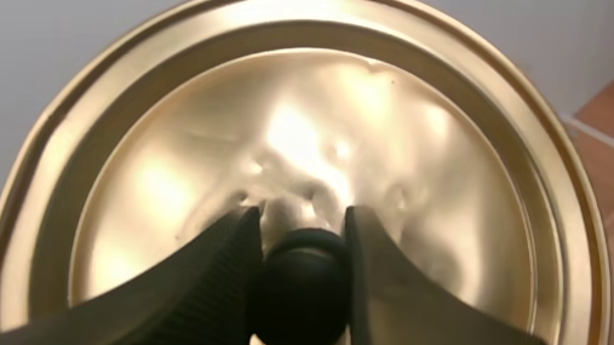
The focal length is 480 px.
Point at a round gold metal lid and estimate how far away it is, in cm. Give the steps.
Location: (303, 99)
Edges: (23, 146), (594, 202)
Size in the image = sqrt((594 - 23)^2 + (202 - 146)^2) = 574 px
True size: about 16.3 cm
Depth = focal length * true size / size in the image = 480 * 16.3 / 574 = 13.6 cm
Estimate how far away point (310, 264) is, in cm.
11.2
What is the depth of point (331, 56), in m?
0.15
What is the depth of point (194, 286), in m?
0.08
